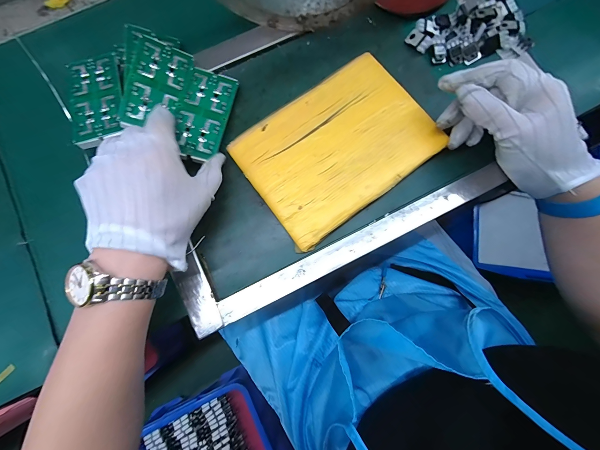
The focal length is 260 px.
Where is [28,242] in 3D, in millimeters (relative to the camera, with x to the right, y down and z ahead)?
(-286, 18, 273)

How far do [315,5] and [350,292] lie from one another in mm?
410

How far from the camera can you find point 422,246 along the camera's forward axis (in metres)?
0.488

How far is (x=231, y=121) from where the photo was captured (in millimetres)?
298

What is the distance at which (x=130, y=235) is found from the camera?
0.190 metres

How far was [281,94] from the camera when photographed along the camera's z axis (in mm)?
306

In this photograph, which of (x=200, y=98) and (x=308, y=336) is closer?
(x=200, y=98)

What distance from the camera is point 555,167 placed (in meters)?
0.223

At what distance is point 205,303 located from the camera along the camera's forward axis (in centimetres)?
25.4

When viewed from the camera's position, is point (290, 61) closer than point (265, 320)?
Yes

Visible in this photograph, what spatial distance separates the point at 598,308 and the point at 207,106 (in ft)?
1.550

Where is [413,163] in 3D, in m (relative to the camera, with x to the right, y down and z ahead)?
(0.119, -0.064, 0.271)

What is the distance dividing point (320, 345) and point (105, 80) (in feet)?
1.457

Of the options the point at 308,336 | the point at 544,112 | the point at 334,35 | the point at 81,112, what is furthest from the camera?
the point at 308,336

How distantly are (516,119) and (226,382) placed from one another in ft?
3.106

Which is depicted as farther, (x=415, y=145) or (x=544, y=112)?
(x=415, y=145)

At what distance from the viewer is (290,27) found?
0.306m

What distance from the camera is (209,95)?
0.288m

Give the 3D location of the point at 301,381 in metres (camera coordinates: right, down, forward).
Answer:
(0.002, 0.238, 0.394)

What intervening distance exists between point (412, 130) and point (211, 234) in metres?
0.242

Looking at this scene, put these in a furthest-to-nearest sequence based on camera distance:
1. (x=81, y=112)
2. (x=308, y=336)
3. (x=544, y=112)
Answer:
(x=308, y=336) → (x=81, y=112) → (x=544, y=112)

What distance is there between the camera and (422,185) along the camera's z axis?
0.280 m

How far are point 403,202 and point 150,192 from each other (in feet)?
0.788
